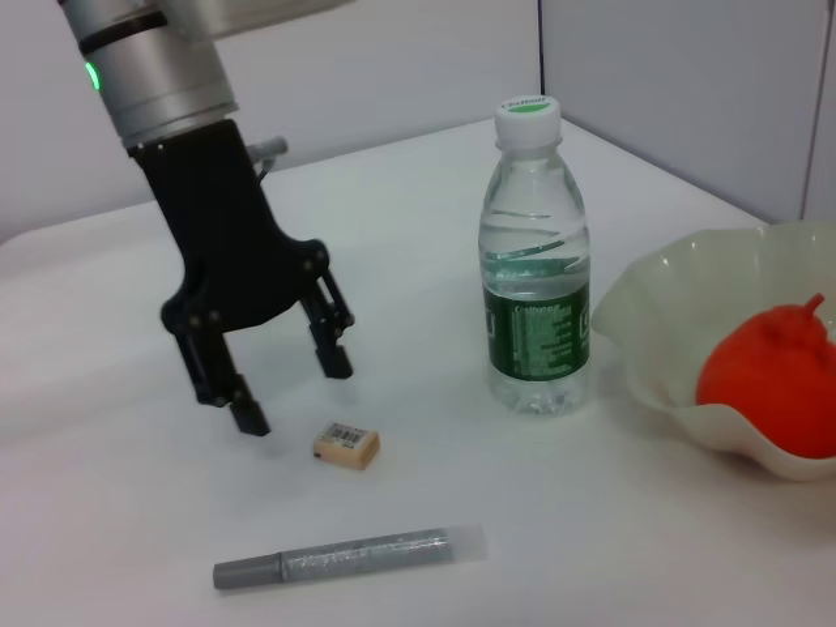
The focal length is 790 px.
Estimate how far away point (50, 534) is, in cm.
42.7
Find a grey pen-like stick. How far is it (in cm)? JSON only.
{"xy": [350, 555], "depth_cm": 38.0}
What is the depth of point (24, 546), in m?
0.42
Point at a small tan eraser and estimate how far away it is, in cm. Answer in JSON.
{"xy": [346, 446], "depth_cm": 44.2}
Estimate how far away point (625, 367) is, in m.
0.42
